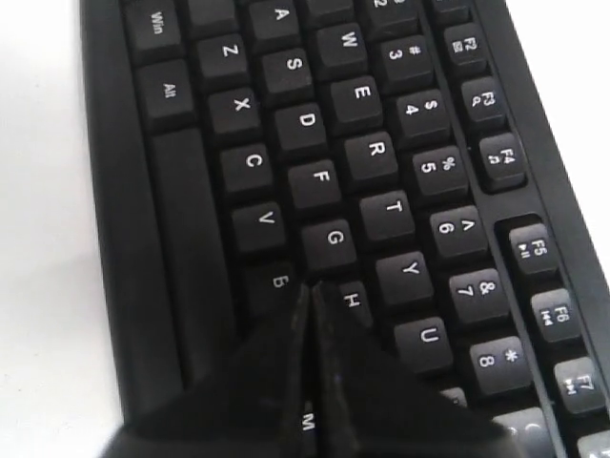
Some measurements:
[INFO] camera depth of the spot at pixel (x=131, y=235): 14.4 cm.
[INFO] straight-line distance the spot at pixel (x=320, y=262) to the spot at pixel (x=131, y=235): 5.8 cm.
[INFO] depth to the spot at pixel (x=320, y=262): 13.7 cm.
